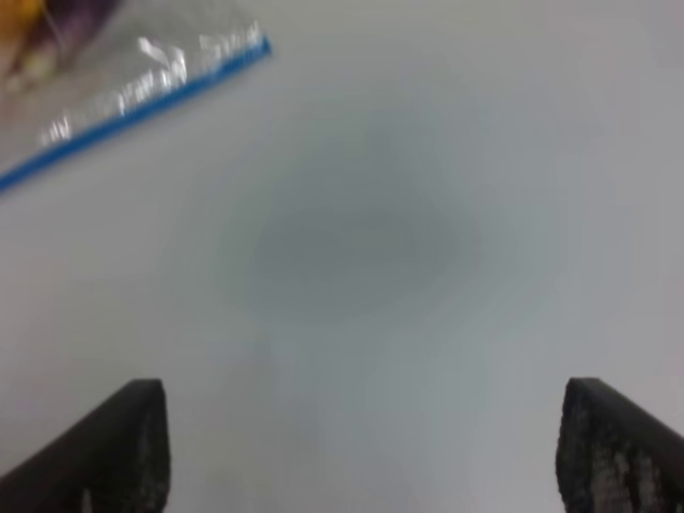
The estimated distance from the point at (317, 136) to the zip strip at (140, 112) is 0.13 meters.
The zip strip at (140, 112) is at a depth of 0.47 meters.
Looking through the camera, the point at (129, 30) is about 0.51 meters away.
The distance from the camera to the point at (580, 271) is 0.40 meters.
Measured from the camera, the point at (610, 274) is 0.40 meters away.
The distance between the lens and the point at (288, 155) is 0.45 meters.
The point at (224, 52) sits 0.50 meters from the camera.
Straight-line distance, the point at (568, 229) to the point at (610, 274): 0.04 meters.
